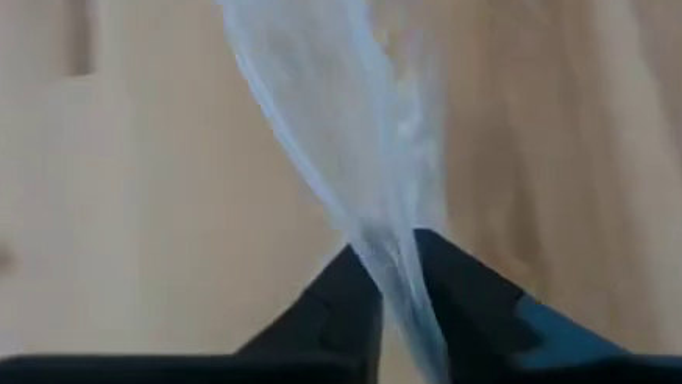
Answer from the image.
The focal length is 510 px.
Input: How far off is the point at (x=490, y=352) from whoever took this picture? In cm, please. A rough figure will do.
Output: 6
Input: Measure how far the point at (x=55, y=208) and the point at (x=612, y=141) are from each other. In cm, please. A rough figure will do.
Output: 18
Input: Figure out whether the point at (x=0, y=161) or the point at (x=612, y=141) is nearer the camera.
Output: point at (x=612, y=141)
Input: Next, the distance between the point at (x=150, y=273) and the point at (x=509, y=222). In cm, please. A rough figure will do.
Output: 11
